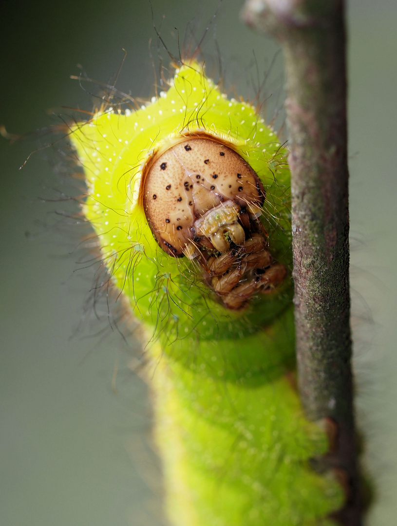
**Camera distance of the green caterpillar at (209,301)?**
The depth is 4 cm.

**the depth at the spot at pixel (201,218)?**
Looks like 3 cm.

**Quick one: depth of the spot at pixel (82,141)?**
The camera is 4 cm from the spot at pixel (82,141).

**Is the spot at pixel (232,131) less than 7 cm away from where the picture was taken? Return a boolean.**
true

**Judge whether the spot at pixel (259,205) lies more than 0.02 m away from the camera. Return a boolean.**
true

